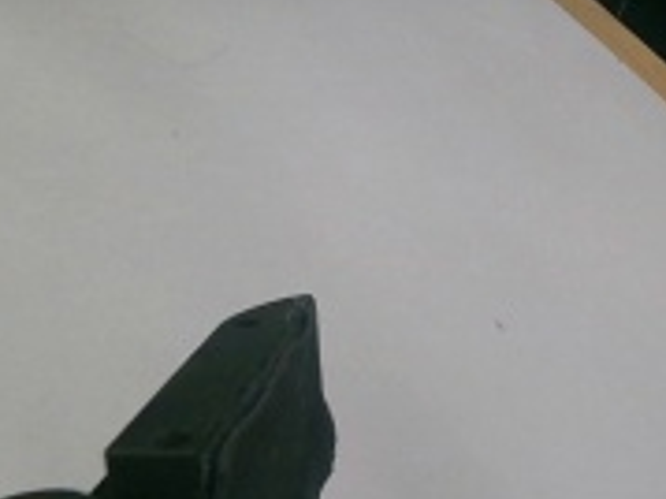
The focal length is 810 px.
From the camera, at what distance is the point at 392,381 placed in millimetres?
235

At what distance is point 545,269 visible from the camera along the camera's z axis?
294mm

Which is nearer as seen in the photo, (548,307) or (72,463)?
(72,463)

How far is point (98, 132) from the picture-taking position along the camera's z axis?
0.271 meters

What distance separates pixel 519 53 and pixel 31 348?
292 mm

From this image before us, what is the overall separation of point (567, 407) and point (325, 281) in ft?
0.283

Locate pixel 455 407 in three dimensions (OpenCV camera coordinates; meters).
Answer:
(0.036, 0.047, 0.235)

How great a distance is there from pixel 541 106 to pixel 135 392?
0.251 m

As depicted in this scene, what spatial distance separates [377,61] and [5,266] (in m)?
0.190

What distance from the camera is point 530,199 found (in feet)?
1.064

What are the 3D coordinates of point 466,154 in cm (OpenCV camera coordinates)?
(5.6, -3.9, 33.2)

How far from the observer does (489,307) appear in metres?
0.270

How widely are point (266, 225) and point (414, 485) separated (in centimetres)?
9.7

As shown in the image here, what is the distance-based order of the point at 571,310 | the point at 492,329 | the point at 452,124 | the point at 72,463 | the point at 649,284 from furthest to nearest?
the point at 452,124, the point at 649,284, the point at 571,310, the point at 492,329, the point at 72,463

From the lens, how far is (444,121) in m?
0.344

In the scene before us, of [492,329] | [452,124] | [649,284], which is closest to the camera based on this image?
[492,329]

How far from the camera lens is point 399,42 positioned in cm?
37.8

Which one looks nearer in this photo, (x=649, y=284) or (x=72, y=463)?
(x=72, y=463)

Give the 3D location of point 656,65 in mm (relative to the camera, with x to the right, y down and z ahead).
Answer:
(216, -125, 518)

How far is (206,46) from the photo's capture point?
0.323m

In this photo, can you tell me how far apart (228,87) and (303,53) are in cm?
4.6

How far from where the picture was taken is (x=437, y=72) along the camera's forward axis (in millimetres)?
372

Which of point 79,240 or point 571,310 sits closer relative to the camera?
point 79,240
